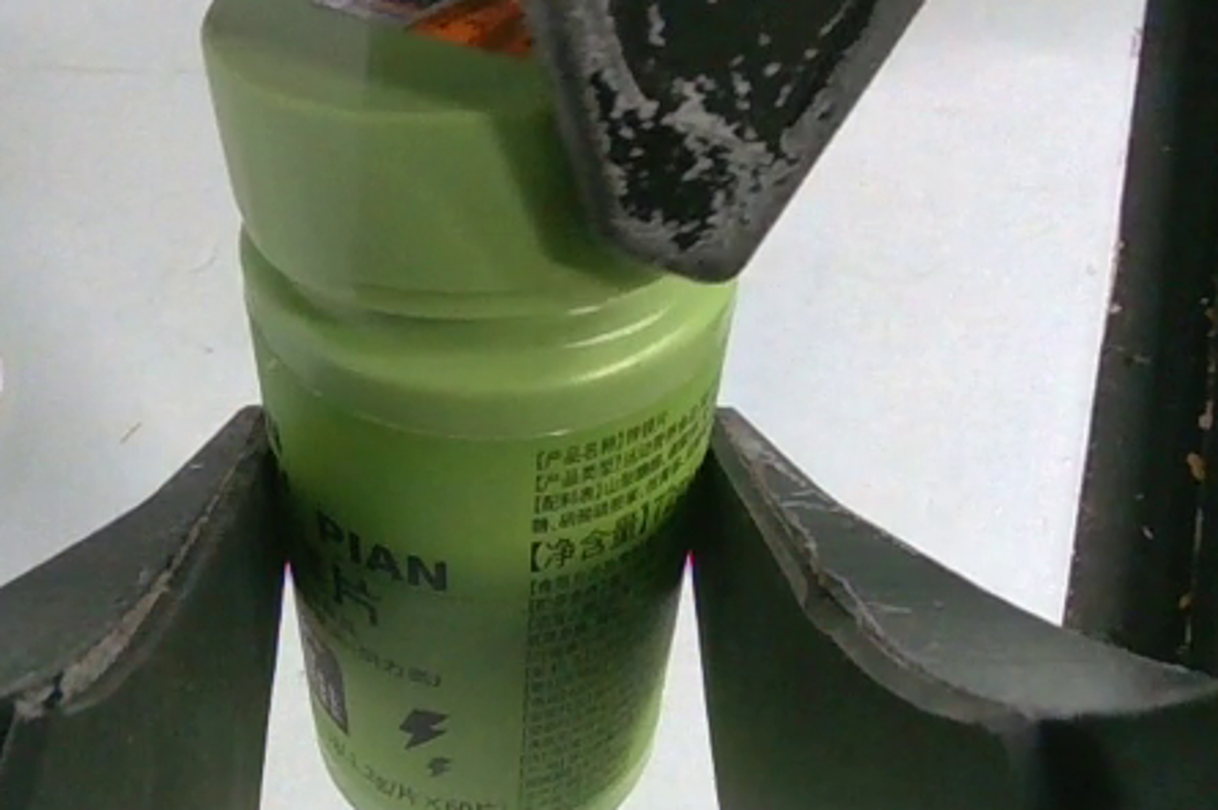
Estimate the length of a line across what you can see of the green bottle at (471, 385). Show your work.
Real size ≈ 4.6 cm
Edges: (271, 418), (724, 344)
Size in pixels = √((724 - 271)² + (418 - 344)²) = 459 px
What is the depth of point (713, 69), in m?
0.078
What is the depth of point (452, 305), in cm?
10.1
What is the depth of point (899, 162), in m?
0.333
